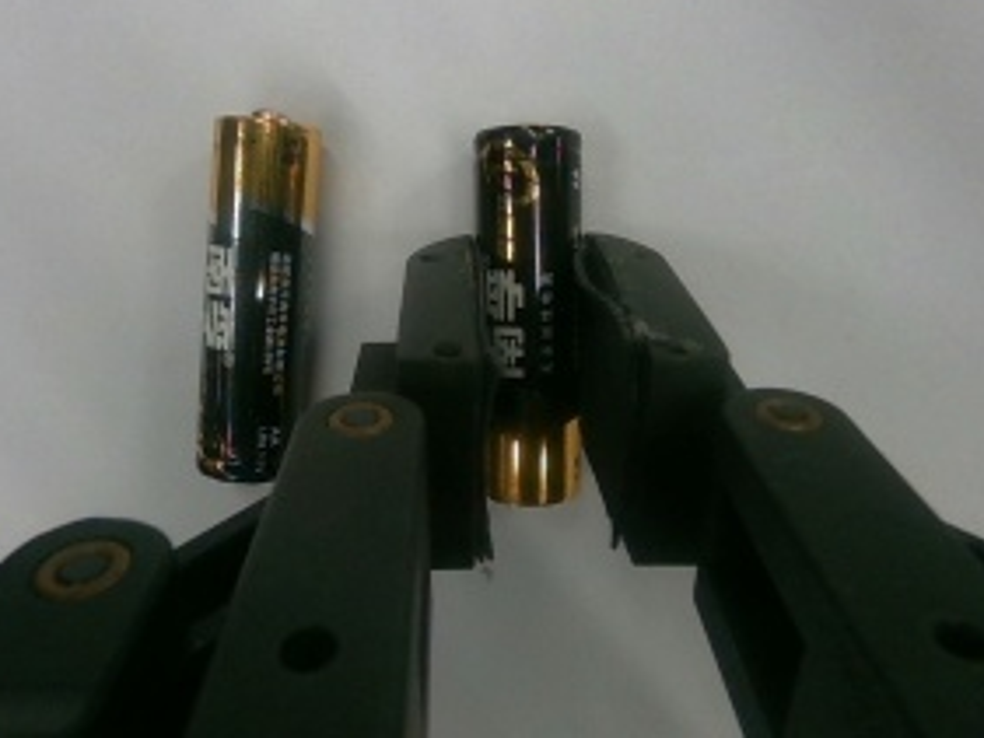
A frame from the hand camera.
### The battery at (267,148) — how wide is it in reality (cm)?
1.3

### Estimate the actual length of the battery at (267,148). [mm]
49

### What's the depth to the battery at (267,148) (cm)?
9.9

